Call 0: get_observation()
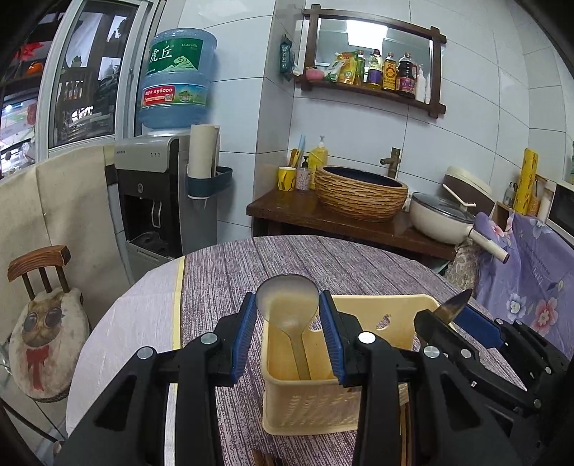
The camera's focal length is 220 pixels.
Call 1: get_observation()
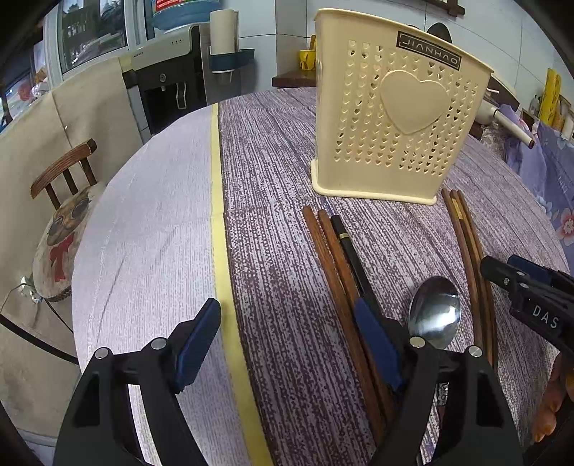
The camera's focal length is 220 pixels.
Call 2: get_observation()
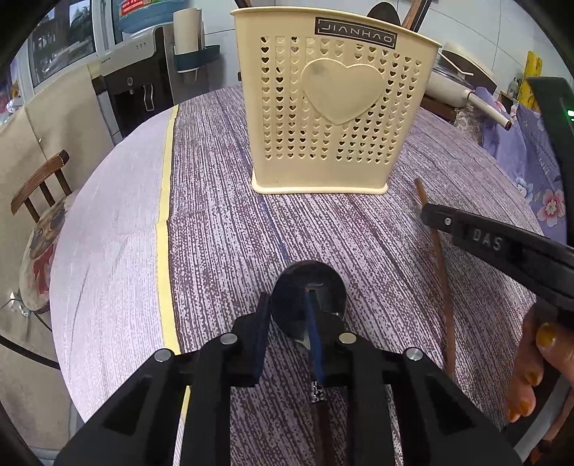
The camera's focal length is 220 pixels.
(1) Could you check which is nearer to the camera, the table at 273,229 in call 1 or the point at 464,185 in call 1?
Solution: The table at 273,229 in call 1.
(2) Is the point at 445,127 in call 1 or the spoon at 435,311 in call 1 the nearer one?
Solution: The spoon at 435,311 in call 1.
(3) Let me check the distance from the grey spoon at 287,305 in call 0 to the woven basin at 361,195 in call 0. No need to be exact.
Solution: Around 633 mm.
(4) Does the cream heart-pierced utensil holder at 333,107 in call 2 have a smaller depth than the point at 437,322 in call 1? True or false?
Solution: False.
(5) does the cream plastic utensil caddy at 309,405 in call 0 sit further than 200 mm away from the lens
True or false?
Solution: False.
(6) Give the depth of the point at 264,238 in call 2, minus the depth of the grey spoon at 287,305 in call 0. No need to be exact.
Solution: 45 mm.
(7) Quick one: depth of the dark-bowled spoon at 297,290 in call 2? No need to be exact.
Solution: Around 113 mm.
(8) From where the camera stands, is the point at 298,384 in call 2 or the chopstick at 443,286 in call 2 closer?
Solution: The point at 298,384 in call 2.
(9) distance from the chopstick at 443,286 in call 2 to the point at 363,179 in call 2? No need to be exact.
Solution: Around 116 mm.
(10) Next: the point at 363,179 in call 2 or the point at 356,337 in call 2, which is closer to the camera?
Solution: The point at 356,337 in call 2.
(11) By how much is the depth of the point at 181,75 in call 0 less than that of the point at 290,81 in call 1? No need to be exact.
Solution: 142 mm.
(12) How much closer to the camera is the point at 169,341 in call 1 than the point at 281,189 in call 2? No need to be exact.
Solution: 123 mm.
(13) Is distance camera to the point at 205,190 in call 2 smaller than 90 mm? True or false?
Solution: False.
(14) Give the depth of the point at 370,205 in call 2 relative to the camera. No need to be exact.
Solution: Around 188 mm.
